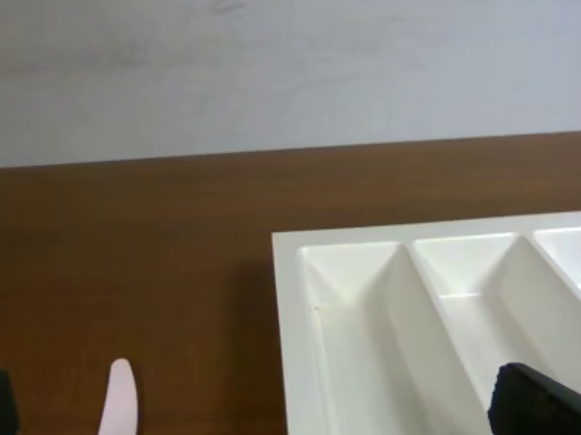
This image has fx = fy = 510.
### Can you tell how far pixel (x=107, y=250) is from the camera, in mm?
Close to 446 millimeters.

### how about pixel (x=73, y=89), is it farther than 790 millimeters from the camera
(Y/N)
N

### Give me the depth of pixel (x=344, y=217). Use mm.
478 millimeters or so.

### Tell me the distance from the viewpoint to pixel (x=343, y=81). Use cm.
About 58.4 centimeters.

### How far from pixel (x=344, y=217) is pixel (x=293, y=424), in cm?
Approximately 27.4 centimeters.

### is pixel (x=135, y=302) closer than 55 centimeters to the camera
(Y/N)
Y

